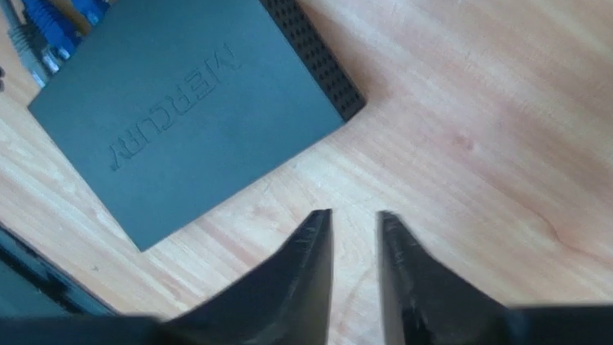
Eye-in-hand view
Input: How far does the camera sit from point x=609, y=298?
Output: Roughly 21.7 cm.
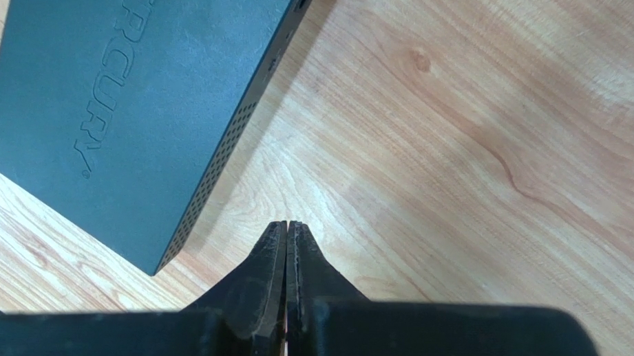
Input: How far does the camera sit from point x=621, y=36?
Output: Roughly 14.8 cm.
